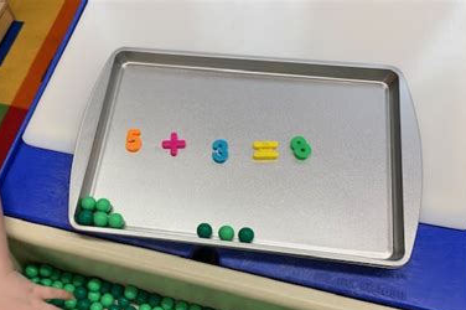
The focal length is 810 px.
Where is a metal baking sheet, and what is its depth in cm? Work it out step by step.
Position in the image: (243, 187)
Edge pixels: (82, 130), (419, 175)
Apparent span = sqrt((419 - 82)^2 + (175 - 130)^2) = 340 px
True span: about 42.0 cm
Distance = focal length * true span / apparent span = 810 * 42.0 / 340 = 100.1 cm
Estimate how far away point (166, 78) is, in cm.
107.2
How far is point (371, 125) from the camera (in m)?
1.008
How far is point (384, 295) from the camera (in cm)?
93.4
